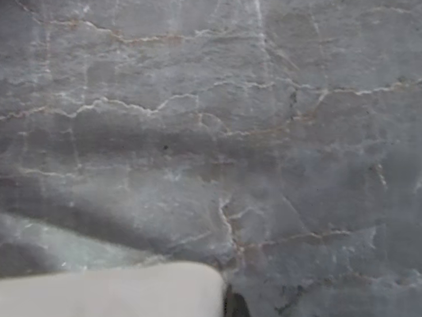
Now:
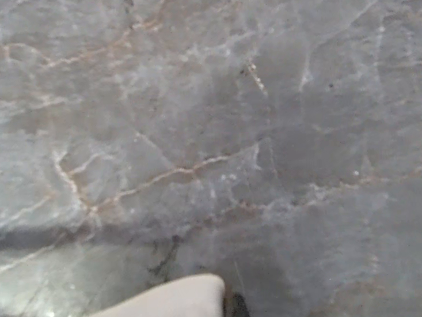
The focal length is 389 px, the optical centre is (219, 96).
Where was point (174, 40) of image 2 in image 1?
[322, 133]
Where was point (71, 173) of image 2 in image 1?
[229, 218]
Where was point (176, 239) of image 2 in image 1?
[300, 289]
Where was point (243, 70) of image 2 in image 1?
[372, 167]
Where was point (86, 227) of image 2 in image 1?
[233, 262]
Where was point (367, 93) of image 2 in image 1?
out of view
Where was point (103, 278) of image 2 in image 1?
hidden
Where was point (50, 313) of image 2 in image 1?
out of view
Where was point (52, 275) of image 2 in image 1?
hidden
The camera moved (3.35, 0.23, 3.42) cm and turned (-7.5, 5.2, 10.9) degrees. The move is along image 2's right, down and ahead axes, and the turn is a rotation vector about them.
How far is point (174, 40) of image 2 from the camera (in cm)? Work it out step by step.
Same point in image 1: (322, 133)
Lens distortion: small
Without the rotation = (322, 133) rotated by (7.5, -5.2, -10.9) degrees = (285, 66)
Shift in x = 285 - 174 = 111 px
Pixels from centre = 285 - 219 = 66 px
Depth = (focal length * move right - pixels from centre * move ahead) / shift = (389 * 3.35 - 66 * 3.42) / 111 = (1303.15 - 225.72) / 111 = 1077.43 / 111 = 9.7 cm
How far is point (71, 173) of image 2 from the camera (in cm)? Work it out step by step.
Same point in image 1: (229, 218)
Lens distortion: small, but non-square pixels can throw off triangulation
Depth ≈ 9.6 cm
